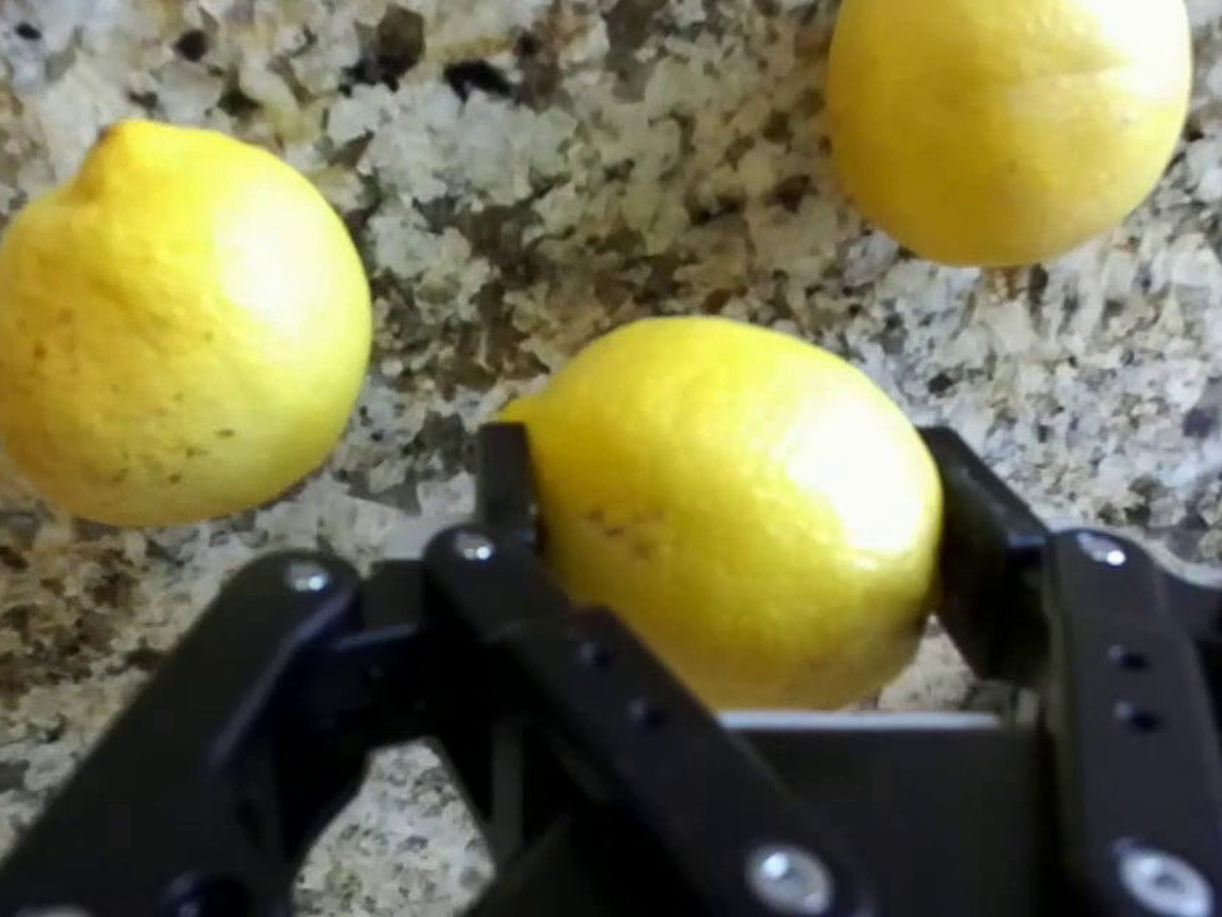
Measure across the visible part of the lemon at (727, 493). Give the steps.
True span ≈ 6.4 cm
Endpoints: (568, 363), (916, 646)
Span in pixels = sqrt((916 - 568)^2 + (646 - 363)^2) = 449 px
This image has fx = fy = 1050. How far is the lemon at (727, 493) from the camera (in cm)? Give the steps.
Depth = focal length * true span / span in pixels = 1050 * 6.4 / 449 = 15.0 cm
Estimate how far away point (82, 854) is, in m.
0.079
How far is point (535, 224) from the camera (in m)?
0.213
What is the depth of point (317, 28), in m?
0.192
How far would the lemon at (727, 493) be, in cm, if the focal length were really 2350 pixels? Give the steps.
Depth = focal length * true span / span in pixels = 2350 * 6.4 / 449 = 33.5 cm
